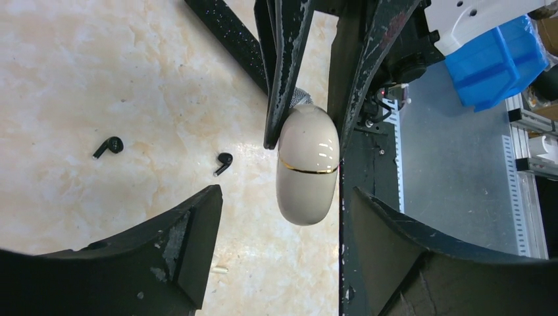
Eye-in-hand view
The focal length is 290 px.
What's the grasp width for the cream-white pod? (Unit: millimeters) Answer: 22 mm
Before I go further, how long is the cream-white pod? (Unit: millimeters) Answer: 48 mm
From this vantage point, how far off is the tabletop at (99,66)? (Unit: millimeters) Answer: 317 mm
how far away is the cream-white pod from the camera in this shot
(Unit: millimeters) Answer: 97 mm
